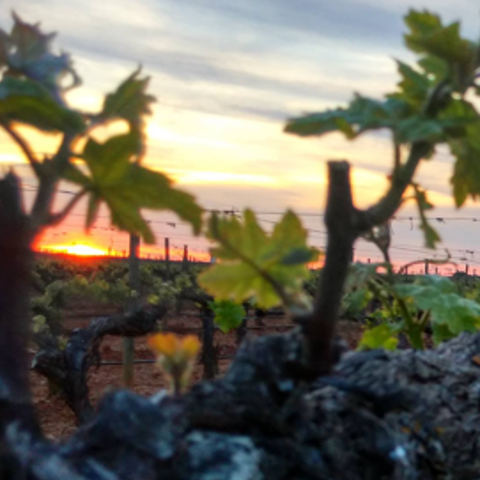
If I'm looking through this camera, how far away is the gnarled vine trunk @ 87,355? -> The depth is 2.843 m.
